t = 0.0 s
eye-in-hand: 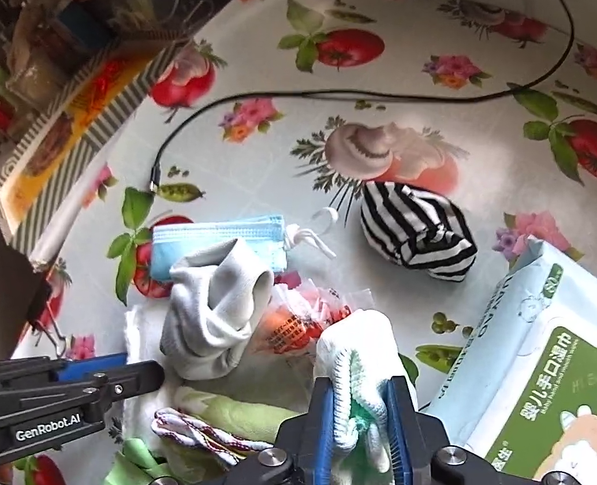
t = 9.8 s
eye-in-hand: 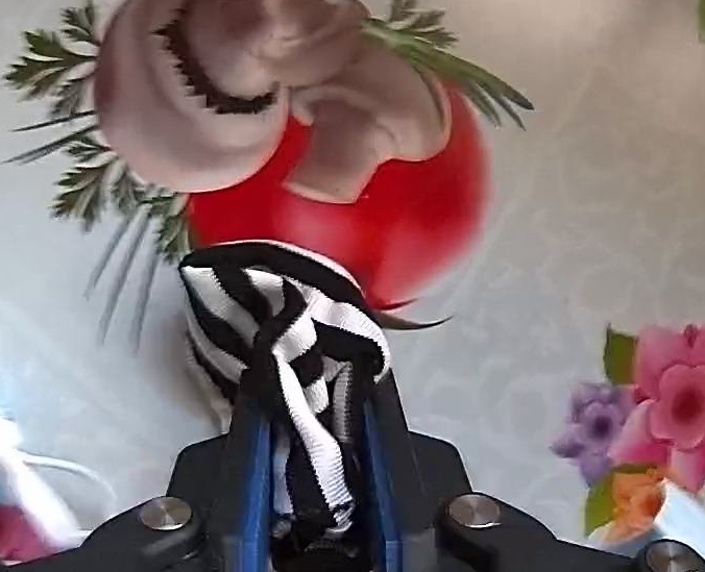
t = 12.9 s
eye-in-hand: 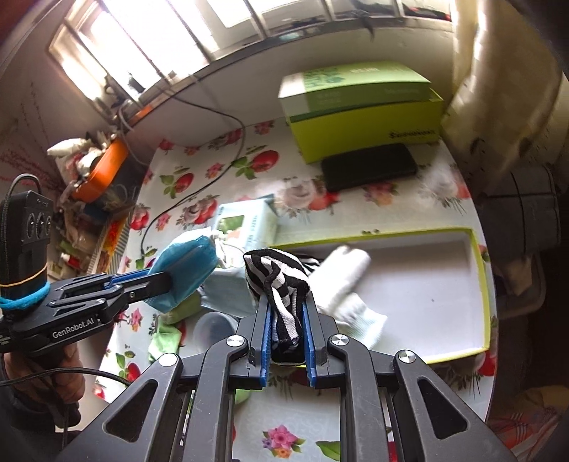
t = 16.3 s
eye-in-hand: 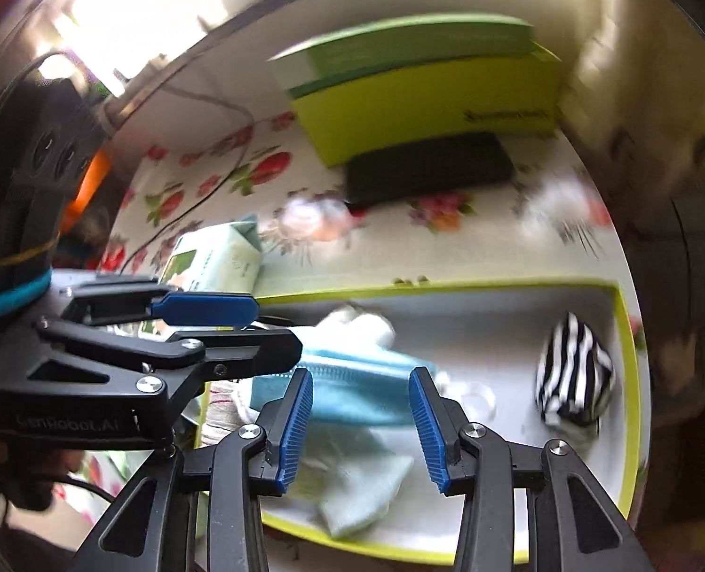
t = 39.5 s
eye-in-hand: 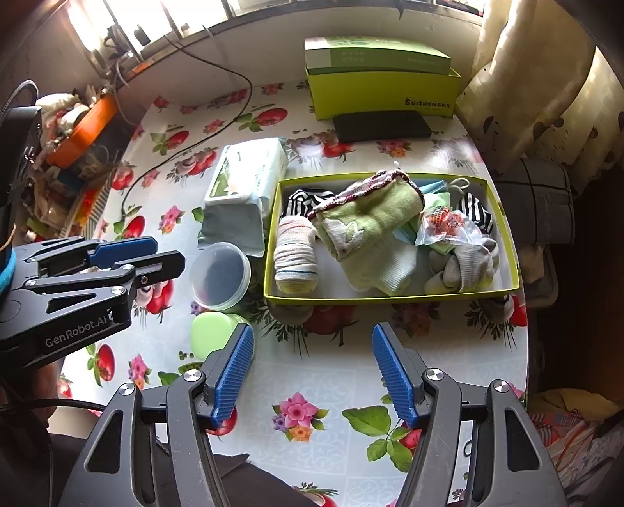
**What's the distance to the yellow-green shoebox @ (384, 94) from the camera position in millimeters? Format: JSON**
{"answer_mm": 323}

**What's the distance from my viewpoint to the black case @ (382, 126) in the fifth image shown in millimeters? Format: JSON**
{"answer_mm": 340}

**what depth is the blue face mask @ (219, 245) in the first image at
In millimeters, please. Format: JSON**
{"answer_mm": 179}

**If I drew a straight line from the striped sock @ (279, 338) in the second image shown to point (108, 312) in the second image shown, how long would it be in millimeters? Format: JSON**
{"answer_mm": 50}

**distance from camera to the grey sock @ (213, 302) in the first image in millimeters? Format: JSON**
{"answer_mm": 164}

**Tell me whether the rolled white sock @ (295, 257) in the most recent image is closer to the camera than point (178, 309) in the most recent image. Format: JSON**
{"answer": true}

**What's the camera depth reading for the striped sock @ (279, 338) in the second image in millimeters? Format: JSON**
{"answer_mm": 111}

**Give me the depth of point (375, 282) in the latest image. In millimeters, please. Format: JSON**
{"answer_mm": 229}

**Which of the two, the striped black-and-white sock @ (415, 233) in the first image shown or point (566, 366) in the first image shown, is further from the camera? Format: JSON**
{"answer": "striped black-and-white sock @ (415, 233) in the first image shown"}

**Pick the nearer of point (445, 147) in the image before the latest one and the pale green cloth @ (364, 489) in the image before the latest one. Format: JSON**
{"answer": "pale green cloth @ (364, 489) in the image before the latest one"}

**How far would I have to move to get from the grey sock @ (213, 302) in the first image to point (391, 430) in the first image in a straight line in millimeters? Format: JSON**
{"answer_mm": 102}

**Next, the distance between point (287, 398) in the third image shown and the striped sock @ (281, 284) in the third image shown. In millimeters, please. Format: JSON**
{"answer_mm": 216}

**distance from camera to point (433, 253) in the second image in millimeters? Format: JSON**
{"answer_mm": 135}

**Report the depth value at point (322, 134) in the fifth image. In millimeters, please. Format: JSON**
{"answer_mm": 364}

